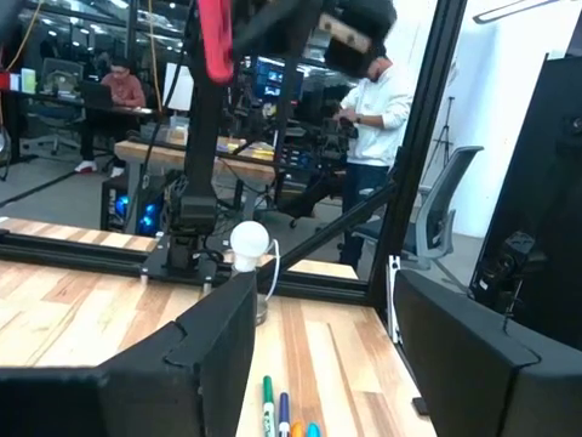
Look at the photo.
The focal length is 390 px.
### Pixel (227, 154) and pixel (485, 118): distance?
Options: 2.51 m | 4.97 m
2.51 m

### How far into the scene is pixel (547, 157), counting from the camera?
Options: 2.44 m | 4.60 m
2.44 m

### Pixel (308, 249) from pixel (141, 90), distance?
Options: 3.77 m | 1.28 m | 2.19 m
3.77 m

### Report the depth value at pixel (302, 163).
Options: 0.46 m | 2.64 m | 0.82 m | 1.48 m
2.64 m

